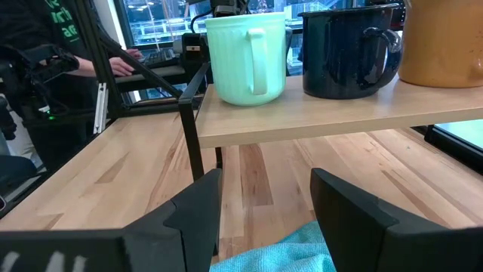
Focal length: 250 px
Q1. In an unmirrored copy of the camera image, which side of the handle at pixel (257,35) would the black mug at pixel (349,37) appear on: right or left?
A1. right

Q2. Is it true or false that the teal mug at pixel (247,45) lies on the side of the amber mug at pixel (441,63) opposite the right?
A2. true

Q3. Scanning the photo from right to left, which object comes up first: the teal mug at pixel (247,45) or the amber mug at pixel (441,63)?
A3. the amber mug

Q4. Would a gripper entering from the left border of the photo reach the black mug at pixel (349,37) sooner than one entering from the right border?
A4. no

